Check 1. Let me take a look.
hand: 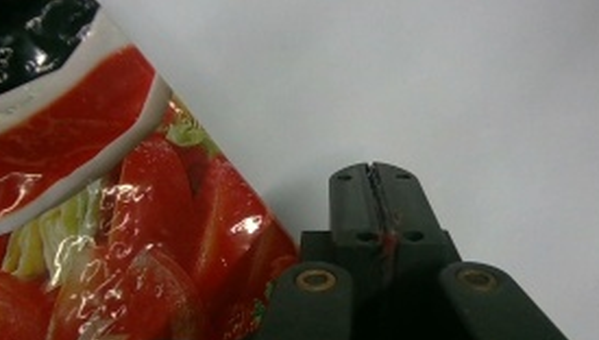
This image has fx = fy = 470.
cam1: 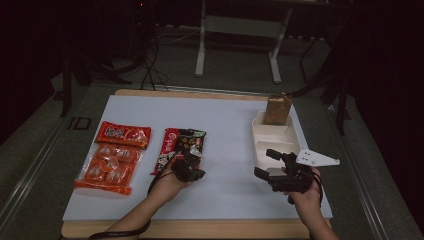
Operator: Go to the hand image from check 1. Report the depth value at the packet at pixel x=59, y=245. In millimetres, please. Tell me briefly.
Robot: The depth is 84 millimeters.
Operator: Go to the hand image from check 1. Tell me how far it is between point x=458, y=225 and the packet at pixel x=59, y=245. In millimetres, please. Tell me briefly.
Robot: I'd say 99 millimeters.
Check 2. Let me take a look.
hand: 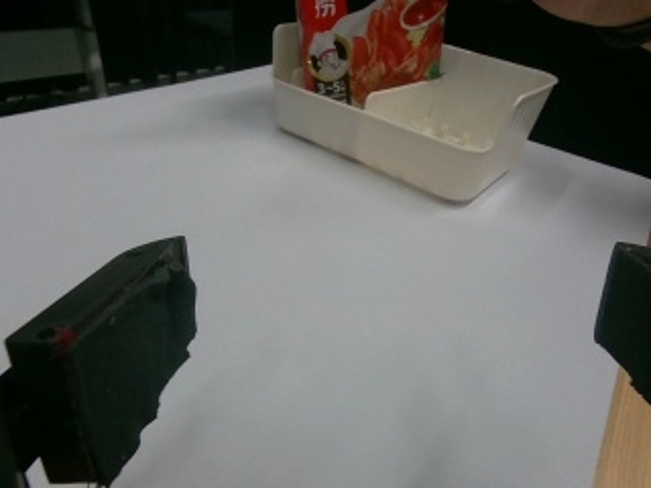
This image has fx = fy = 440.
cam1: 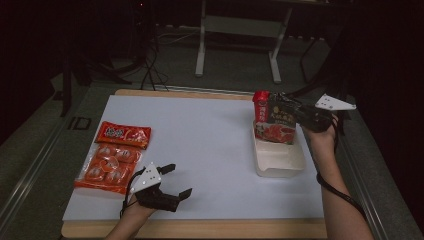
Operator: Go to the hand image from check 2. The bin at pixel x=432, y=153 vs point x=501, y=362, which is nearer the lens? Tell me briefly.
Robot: It looks like point x=501, y=362 is nearer.
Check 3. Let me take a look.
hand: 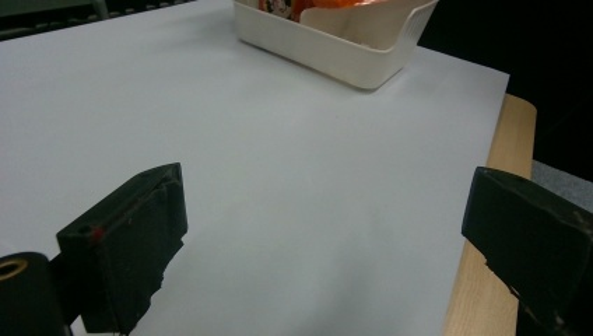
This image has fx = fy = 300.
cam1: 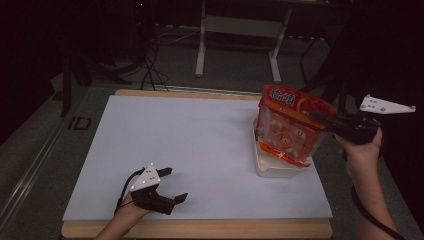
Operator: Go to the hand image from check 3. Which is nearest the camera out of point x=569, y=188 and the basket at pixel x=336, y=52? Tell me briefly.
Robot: The basket at pixel x=336, y=52 is nearer.
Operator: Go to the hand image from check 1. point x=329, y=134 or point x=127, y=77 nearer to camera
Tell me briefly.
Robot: Going with point x=127, y=77.
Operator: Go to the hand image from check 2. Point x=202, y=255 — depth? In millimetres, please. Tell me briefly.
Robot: Depth: 276 millimeters.
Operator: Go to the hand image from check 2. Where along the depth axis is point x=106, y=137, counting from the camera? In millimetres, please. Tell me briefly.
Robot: I'd estimate 392 millimeters.
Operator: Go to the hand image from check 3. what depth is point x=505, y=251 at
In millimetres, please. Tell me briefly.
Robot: It's 75 millimeters away.
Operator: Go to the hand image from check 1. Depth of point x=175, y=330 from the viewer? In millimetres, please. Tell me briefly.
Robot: That's 82 millimeters.
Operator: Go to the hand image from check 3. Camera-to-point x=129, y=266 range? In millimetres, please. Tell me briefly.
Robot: 65 millimeters or so.
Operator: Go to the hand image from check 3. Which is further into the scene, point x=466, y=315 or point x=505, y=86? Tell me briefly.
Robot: Farther: point x=505, y=86
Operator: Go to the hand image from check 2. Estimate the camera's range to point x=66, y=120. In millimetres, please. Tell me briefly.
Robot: It's 410 millimeters away.
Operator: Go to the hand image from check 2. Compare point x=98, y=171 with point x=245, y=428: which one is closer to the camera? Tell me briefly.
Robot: Looks like point x=245, y=428.
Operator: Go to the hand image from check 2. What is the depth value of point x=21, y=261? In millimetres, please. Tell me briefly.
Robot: Depth: 256 millimeters.
